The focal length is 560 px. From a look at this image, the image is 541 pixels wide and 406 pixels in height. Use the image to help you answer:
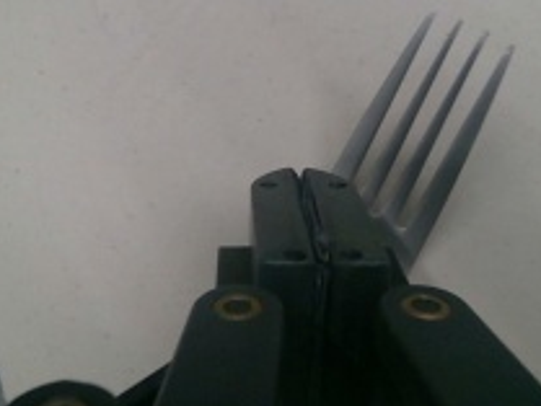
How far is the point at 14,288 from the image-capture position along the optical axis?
0.12 meters

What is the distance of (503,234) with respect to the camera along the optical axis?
12.3 centimetres

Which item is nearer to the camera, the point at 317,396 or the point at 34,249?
the point at 317,396

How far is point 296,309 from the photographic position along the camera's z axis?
0.08m

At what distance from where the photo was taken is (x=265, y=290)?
2.98 inches

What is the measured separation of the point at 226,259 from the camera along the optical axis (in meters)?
0.09

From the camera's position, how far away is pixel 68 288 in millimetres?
120

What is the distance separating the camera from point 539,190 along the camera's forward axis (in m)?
0.13

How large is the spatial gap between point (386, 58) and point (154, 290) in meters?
0.08

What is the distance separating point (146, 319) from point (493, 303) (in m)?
0.07

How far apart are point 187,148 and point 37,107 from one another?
0.04 meters

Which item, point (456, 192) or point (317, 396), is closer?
point (317, 396)

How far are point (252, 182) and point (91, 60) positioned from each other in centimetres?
5.1

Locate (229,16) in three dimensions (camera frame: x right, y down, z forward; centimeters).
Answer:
(-1.0, -4.7, 14.0)

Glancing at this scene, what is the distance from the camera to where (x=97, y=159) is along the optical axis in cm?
12.8

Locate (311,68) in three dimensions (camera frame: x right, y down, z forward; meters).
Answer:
(0.010, -0.033, 0.135)

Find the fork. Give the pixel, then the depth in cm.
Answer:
[425, 135], 13.0 cm
